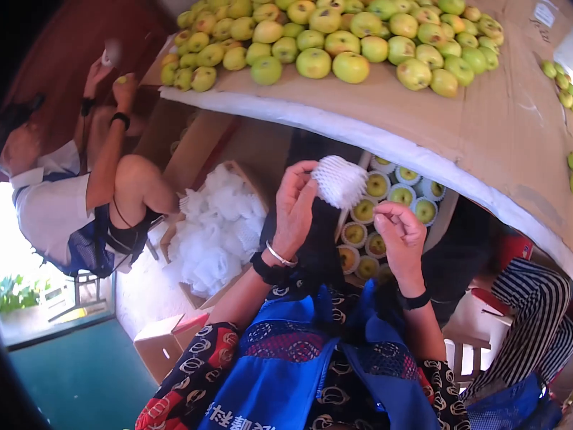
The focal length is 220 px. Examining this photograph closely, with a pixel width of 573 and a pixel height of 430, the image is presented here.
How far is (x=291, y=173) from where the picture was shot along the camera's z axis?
1.012 feet

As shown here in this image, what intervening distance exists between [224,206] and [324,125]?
33.5cm

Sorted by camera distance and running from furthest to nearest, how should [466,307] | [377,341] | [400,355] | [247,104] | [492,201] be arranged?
[466,307] > [247,104] > [492,201] > [377,341] > [400,355]

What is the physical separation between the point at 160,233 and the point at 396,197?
1091 millimetres

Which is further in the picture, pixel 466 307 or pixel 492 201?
pixel 466 307

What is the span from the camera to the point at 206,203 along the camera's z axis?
2.020 ft

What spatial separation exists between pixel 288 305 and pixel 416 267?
0.661 ft

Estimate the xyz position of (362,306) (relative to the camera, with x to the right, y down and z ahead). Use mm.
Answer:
(122, 151, 323)

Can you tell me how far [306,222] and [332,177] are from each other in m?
0.075

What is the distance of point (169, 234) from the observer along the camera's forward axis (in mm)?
680

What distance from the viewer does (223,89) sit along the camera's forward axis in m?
0.443

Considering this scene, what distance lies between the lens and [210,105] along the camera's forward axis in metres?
0.453

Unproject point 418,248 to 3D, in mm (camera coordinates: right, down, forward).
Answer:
(177, 45, 256)

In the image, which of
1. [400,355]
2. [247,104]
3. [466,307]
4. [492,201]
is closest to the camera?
[400,355]

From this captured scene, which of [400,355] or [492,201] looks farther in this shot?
[492,201]

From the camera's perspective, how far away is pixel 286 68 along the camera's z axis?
400 mm

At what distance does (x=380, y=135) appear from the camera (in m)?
0.350

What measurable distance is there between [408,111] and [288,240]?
1.033 ft

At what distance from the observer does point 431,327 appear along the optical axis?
25.9cm

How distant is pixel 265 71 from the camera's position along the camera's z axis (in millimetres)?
369

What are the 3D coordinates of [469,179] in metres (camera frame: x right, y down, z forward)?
(0.330, -0.070, 0.295)

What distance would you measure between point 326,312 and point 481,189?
1.204ft

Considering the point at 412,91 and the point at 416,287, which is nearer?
the point at 416,287
